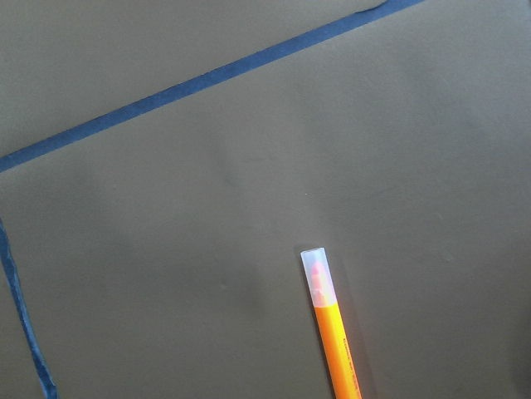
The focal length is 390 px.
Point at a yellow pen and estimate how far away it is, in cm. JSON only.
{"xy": [340, 362], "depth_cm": 25.3}
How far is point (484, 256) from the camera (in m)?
0.250
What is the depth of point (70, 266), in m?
0.273
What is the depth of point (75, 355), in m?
0.271
